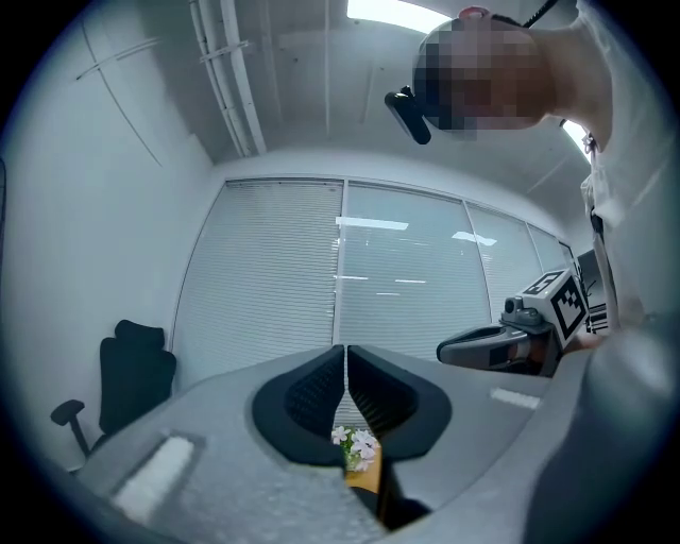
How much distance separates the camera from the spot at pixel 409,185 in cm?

119.5 cm

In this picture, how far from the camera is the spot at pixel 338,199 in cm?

114.0 cm

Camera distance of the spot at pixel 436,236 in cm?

106.7 cm

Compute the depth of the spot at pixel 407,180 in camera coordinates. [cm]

123.4 cm

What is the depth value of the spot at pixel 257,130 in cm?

104.8 cm

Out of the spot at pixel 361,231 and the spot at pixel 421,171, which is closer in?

the spot at pixel 361,231

